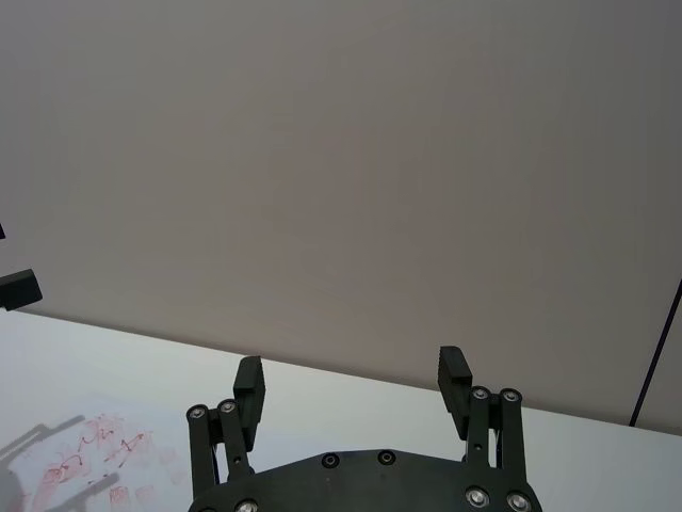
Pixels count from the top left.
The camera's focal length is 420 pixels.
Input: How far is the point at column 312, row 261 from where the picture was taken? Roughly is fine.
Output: 17 inches
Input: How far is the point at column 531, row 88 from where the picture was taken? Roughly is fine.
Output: 13 inches
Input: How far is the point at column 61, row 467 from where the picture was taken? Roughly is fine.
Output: 13 inches
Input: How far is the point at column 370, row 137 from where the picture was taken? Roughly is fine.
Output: 14 inches
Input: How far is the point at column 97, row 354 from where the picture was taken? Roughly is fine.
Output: 18 inches
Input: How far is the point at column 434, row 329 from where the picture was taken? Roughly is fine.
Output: 17 inches
